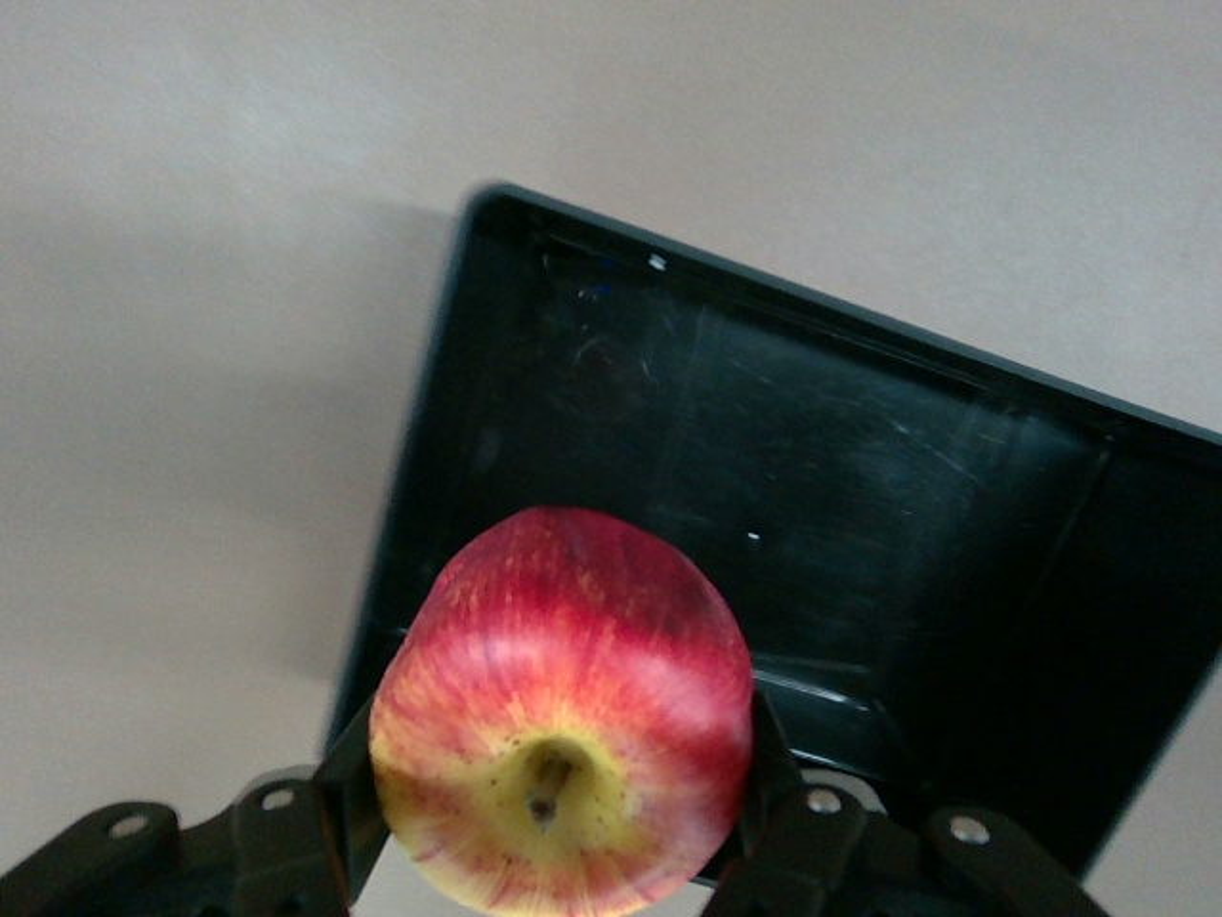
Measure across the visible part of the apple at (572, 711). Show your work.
Actual size ~ 6.5 cm
Edge pixels: (371, 711), (751, 711)
Size in pixels = 751 - 371 = 380 px
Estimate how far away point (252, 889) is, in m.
0.086
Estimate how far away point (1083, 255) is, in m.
0.336
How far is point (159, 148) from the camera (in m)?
0.328
